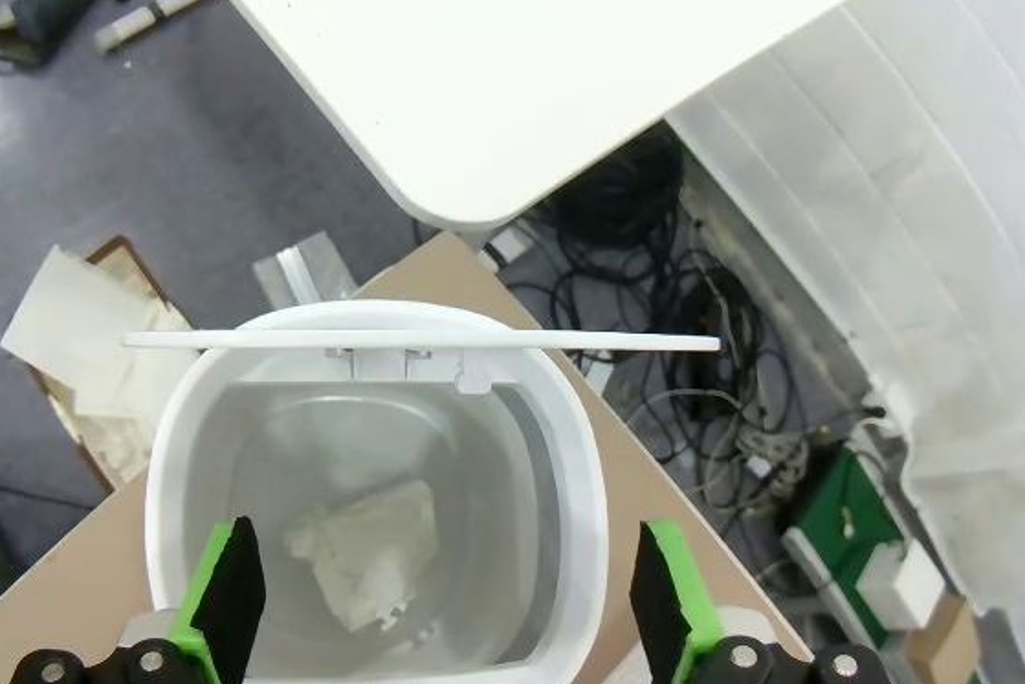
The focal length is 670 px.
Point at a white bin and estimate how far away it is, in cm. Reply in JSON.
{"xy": [182, 457], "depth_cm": 17.3}
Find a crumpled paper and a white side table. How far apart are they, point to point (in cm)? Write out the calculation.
Crumpled paper: pixel (363, 551), depth ≈ 29.1 cm
White side table: pixel (484, 21), depth ≈ 39.9 cm
Difference in the image plane ≈ 31.0 cm
Depth difference = 39.9 - 29.1 = 10.8 cm
Distance = √(difference in the image plane² + depth difference²) = √(31.0² + 10.8²) = 32.8 cm
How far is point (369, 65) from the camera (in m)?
0.371
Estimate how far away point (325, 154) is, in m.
1.307
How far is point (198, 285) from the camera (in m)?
1.180
